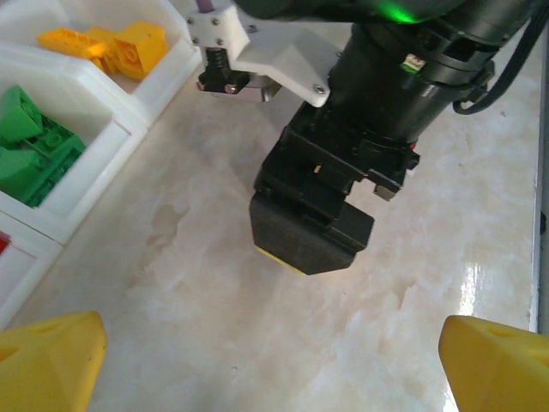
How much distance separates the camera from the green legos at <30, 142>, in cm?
30.9 cm
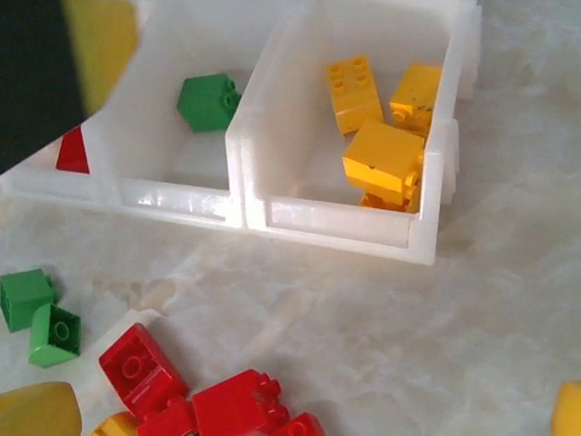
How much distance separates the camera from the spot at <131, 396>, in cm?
29.3 cm
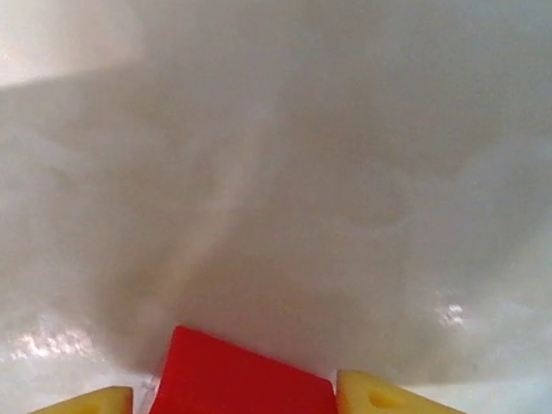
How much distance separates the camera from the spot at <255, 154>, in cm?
8.5 cm
